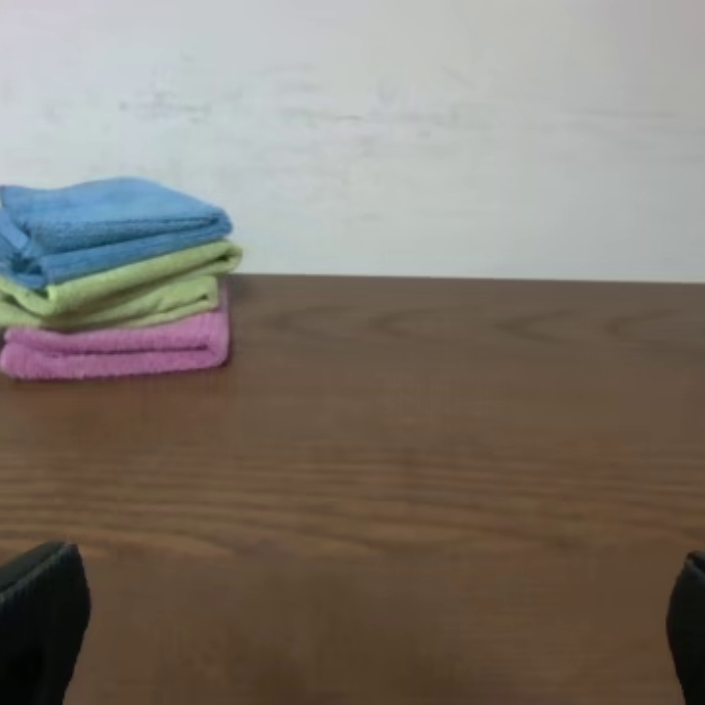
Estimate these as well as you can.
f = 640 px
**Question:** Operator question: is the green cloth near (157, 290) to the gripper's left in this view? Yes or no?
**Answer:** Yes

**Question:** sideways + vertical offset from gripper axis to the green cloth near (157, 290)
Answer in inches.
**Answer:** Shift 6.3 inches left and 3.7 inches down.

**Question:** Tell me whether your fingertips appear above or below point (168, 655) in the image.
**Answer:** In the image, the fingertips are above point (168, 655).

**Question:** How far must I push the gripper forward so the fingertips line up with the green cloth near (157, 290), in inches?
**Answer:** Close to 14.6 inches.

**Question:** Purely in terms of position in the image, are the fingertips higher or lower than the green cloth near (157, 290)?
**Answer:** In the image, the fingertips appear lower than the green cloth near (157, 290).

